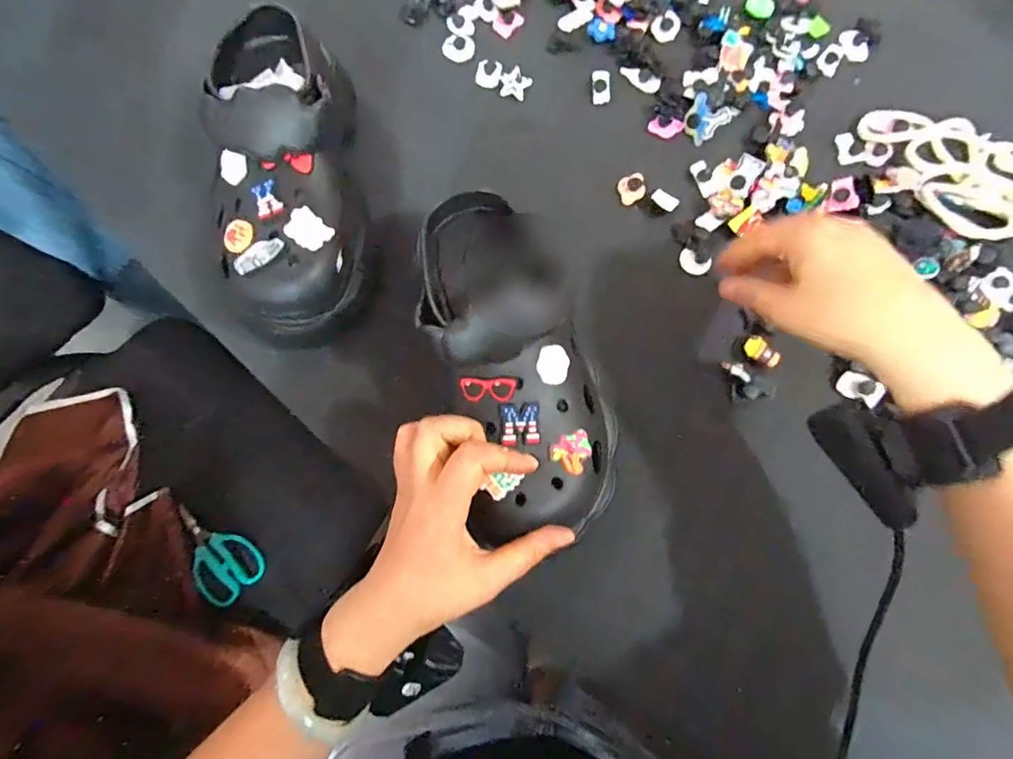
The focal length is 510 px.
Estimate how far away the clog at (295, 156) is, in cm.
37.0
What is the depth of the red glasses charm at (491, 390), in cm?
30.1
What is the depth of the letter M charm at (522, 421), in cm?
31.0
